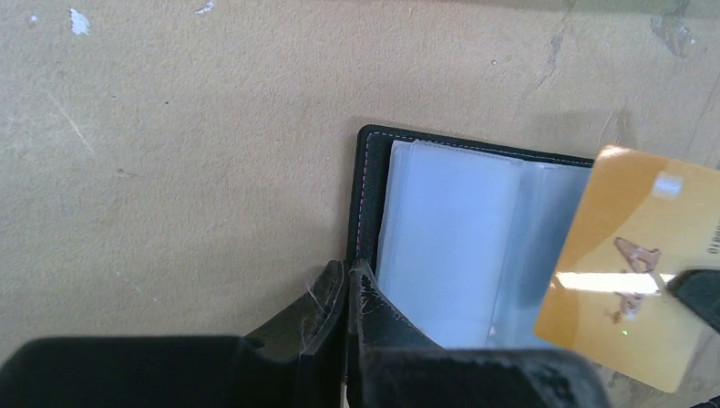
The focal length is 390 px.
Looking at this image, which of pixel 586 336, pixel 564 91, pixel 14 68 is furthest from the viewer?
pixel 564 91

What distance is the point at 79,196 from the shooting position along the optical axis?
0.126 m

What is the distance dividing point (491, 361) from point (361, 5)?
0.145 meters

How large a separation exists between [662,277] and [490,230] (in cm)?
6.5

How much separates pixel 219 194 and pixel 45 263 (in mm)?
57

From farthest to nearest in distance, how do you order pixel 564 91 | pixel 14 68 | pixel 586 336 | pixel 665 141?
pixel 665 141
pixel 564 91
pixel 586 336
pixel 14 68

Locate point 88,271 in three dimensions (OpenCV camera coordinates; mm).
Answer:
(-89, 22, 130)

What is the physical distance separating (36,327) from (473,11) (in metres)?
0.197

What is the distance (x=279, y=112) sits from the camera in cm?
14.3

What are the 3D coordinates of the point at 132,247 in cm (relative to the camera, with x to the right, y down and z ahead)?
(-7.7, 1.5, 13.4)

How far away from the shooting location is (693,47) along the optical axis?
21.1 cm

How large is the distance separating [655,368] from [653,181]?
2.80 inches

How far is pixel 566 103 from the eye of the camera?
0.187 meters

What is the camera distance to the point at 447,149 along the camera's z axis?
165mm

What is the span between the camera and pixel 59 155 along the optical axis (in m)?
0.123

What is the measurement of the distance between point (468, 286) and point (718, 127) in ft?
0.641

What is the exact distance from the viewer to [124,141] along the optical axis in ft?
0.419

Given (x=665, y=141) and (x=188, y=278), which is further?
(x=665, y=141)

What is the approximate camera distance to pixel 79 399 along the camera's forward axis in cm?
3.0

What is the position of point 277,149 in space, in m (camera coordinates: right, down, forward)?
(-0.030, -0.020, 0.145)

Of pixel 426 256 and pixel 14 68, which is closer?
pixel 14 68

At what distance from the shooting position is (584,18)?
18.3cm

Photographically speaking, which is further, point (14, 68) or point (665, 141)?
point (665, 141)
